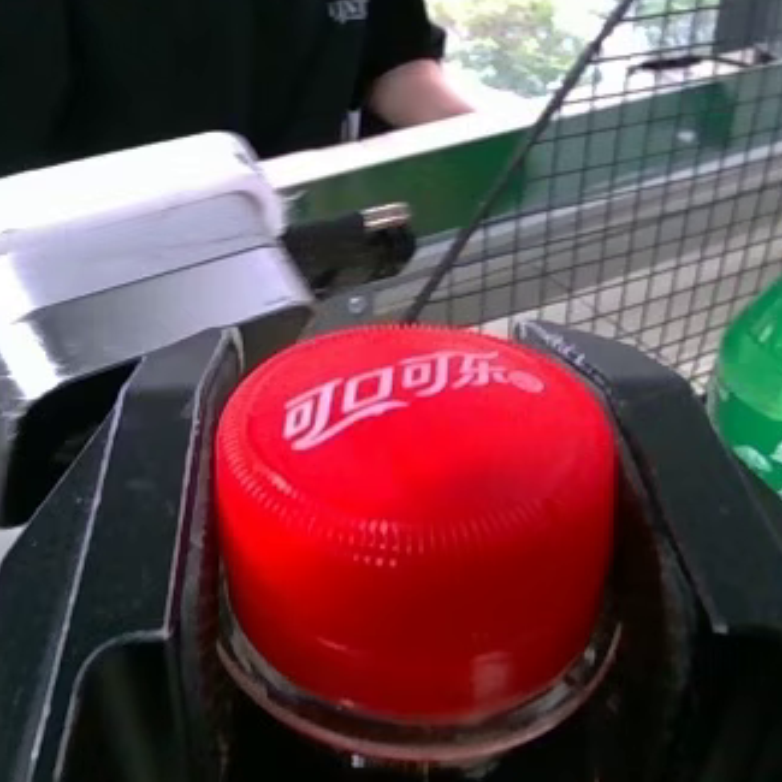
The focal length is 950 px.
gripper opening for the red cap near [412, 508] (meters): 0.028
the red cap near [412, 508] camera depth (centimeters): 6.2
